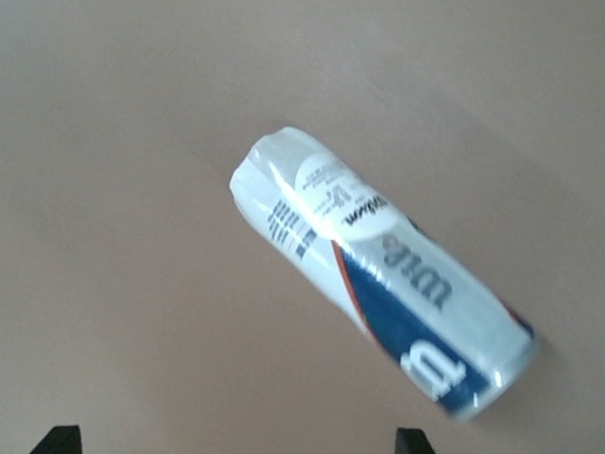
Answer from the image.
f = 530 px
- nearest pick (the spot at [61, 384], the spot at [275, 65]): spot at [275, 65]
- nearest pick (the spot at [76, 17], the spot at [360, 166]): spot at [360, 166]
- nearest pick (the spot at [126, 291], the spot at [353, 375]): spot at [353, 375]
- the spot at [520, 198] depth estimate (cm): 36.1
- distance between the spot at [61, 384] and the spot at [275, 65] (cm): 36.0
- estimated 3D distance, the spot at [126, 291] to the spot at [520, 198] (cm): 33.0
